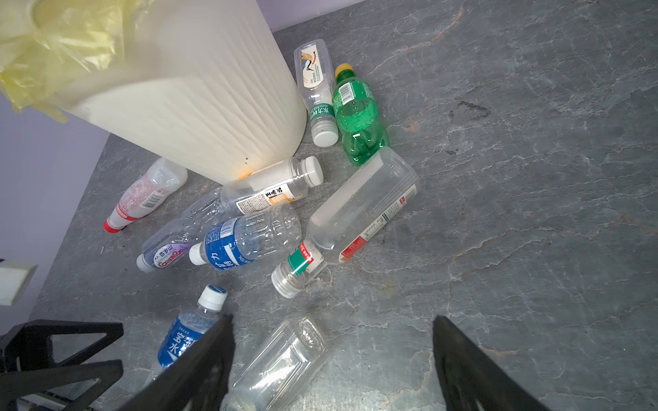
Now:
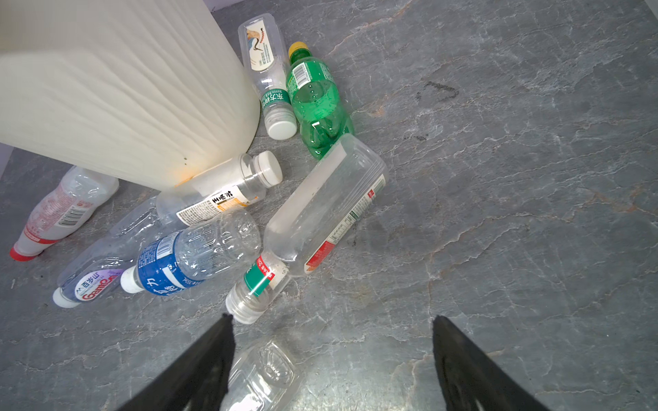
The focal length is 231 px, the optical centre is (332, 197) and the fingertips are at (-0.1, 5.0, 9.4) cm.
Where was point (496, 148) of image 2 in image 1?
[523, 165]
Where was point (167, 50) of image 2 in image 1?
[246, 74]
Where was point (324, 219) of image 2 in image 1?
[358, 218]
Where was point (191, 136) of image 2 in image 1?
[254, 140]
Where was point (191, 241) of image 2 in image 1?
[248, 226]
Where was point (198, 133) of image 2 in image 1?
[259, 138]
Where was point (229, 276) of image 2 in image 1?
[272, 260]
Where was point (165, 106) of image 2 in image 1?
[239, 116]
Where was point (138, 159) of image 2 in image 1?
[213, 157]
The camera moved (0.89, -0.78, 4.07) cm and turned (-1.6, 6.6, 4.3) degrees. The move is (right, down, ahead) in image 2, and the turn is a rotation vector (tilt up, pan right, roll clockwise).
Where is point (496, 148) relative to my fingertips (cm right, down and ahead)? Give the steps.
Match in image 1: (523, 165)
Lens distortion: small
Without the rotation = (523, 165) rotated by (1.6, -6.6, -4.3) degrees = (480, 149)
Parallax in x = 480 − 496 = -16 px
Pixels from centre = 480 − 332 = 148 px
Depth = (focal length × move right − pixels from centre × move ahead) / parallax = (231 × 0.89 − 148 × 4.07) / (-16) = (205.59 − 602.36) / (-16) = -396.77 / (-16) = 24.8 cm
Right of the camera ≈ 17.5 cm
Down from the camera ≈ -5.0 cm
Offset = (right, down, depth) − fingertips = (17.5, -5.0, 24.8) − (-0.1, 5.0, 9.4) = (17.6, -10.0, 15.4) cm
Is that point where the fingertips would close? no
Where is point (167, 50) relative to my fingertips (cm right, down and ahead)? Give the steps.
Match in image 1: (246, 74)
Lens distortion: small
Without the rotation = (246, 74) rotated by (1.6, -6.6, -4.3) degrees = (202, 67)
Parallax in x = 202 − 167 = 35 px
Pixels from centre = 202 − 332 = -130 px
Depth = (focal length × move right − pixels from centre × move ahead) / parallax = (231 × 0.89 − (-130) × 4.07) / 35 = (205.59 − (-529.1)) / 35 = 734.69 / 35 = 21.0 cm
Right of the camera ≈ -15.1 cm
Down from the camera ≈ -12.5 cm
Offset = (right, down, depth) − fingertips = (-15.1, -12.5, 21.0) − (-0.1, 5.0, 9.4) = (-15.0, -17.5, 11.6) cm
Is that point where the fingertips would close? no
